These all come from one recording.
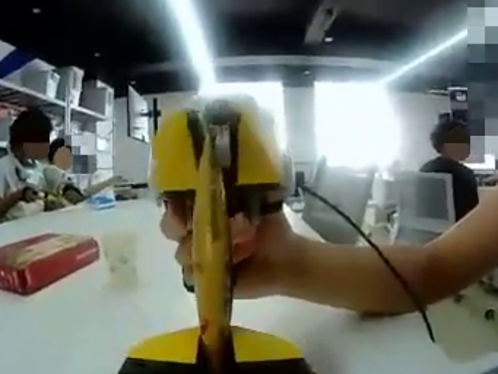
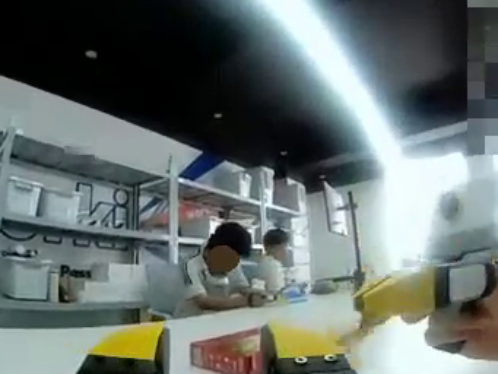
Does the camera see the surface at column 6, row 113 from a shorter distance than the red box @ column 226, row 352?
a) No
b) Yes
a)
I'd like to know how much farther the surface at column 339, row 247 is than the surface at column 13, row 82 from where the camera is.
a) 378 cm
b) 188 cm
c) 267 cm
c)
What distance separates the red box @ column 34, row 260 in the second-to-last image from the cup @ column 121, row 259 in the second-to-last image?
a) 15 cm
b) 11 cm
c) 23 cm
a)
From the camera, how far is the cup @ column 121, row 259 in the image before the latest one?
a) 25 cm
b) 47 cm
b)
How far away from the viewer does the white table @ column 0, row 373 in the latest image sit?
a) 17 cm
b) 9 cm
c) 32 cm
c)
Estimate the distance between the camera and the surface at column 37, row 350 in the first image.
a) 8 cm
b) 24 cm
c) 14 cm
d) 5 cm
b)
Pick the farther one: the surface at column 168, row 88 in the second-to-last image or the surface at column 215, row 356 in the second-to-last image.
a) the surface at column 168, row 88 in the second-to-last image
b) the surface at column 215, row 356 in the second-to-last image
a)
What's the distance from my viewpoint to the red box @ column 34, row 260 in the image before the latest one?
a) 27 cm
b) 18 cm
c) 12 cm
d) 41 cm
d)
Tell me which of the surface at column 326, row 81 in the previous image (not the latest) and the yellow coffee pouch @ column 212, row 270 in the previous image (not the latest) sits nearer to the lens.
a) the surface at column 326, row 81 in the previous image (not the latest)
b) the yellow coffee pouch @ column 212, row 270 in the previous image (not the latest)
b)
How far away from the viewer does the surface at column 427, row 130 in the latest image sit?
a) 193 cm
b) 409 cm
b)
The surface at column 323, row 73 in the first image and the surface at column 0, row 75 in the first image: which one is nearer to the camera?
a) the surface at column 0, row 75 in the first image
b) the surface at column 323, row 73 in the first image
a)
